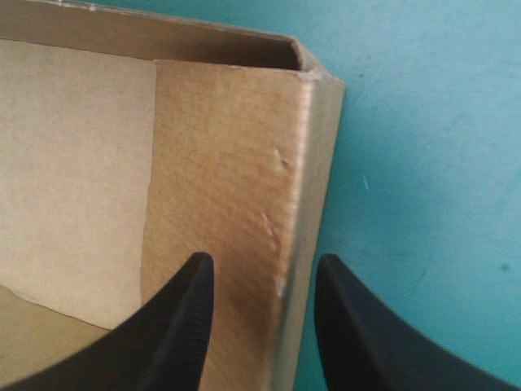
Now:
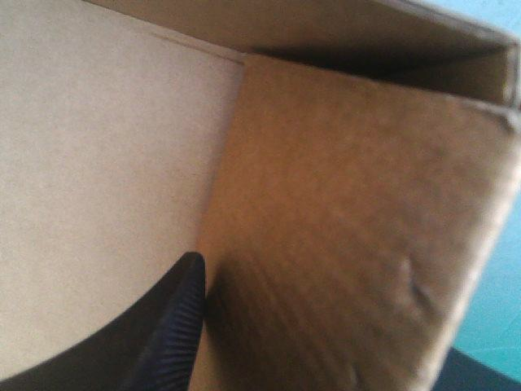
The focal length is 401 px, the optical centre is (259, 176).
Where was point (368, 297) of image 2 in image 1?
on the gripper
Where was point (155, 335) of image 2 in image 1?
on the gripper
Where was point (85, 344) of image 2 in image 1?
on the gripper
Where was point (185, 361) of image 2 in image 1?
on the gripper
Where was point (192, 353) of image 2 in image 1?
on the gripper
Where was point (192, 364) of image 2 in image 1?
on the gripper
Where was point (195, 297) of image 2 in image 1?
on the gripper
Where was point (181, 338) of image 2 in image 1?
on the gripper
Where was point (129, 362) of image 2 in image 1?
on the gripper
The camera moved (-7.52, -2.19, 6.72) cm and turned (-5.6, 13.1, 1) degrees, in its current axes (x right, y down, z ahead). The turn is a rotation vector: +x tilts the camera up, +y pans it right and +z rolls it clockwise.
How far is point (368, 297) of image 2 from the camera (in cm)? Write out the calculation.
In image 1: it moves with the camera, so can't triangulate
Depth by eye ≈ 7.0 cm
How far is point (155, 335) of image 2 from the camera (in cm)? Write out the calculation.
In image 1: it moves with the camera, so can't triangulate
Depth by eye ≈ 7.6 cm
